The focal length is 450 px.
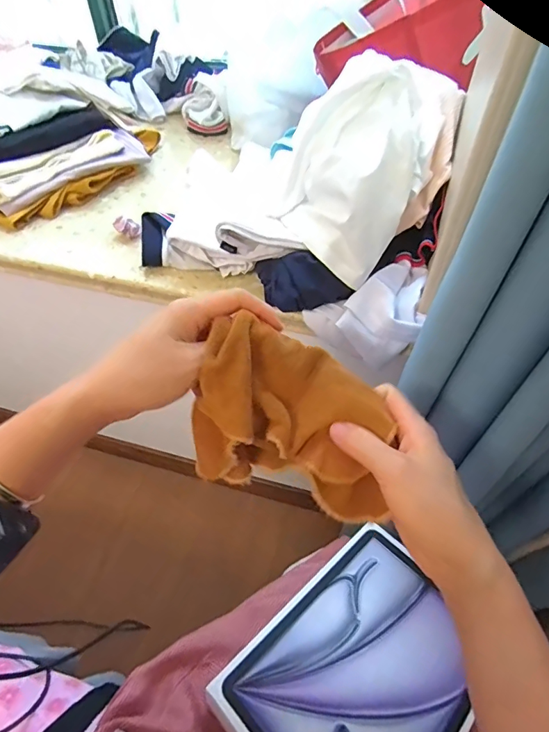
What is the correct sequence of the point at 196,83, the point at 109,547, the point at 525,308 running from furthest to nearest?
the point at 109,547, the point at 196,83, the point at 525,308

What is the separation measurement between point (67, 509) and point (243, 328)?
3.185 feet

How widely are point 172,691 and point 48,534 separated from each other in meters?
0.702

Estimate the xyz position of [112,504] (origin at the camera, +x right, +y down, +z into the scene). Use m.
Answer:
(-0.407, 0.349, 1.131)

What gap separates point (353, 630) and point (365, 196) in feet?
1.550

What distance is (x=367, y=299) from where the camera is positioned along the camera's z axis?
1.873 ft

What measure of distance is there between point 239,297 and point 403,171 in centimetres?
30.9

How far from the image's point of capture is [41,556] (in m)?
0.983

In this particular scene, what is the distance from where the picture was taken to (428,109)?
57.8cm

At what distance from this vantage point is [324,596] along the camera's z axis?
0.493m

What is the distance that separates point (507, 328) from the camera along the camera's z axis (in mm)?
377

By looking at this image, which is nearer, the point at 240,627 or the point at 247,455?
the point at 247,455

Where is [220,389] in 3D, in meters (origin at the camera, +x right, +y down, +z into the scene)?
(-0.039, 0.017, 0.324)

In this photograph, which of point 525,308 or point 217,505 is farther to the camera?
point 217,505

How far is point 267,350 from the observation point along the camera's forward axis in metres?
0.344

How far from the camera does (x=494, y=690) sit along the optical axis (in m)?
0.257

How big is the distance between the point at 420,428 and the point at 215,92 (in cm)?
85.1

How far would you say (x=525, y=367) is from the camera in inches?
15.27

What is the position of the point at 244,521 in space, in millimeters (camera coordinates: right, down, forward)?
(-73, 377, 1091)

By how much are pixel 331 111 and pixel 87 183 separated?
1.417 ft

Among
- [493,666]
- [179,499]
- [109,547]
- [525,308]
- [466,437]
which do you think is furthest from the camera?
[179,499]

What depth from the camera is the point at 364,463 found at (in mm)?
314
